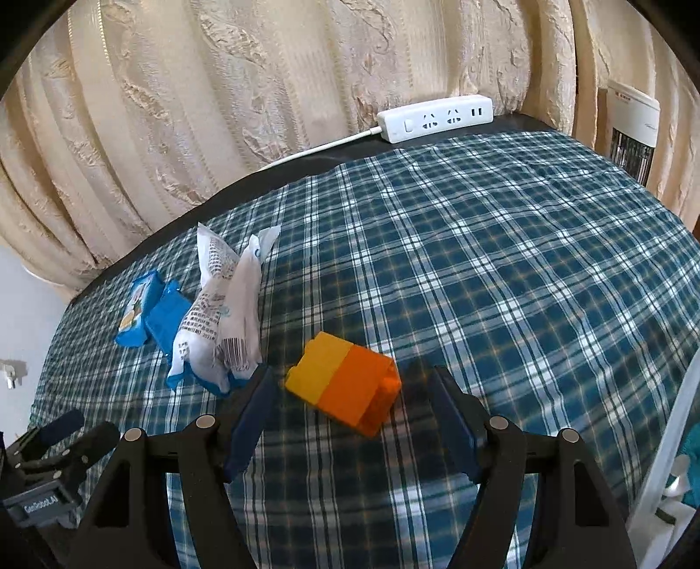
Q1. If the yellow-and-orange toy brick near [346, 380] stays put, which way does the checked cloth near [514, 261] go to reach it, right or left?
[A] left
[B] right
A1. [A]

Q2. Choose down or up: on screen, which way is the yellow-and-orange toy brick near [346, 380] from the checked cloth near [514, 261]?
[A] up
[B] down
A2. [B]

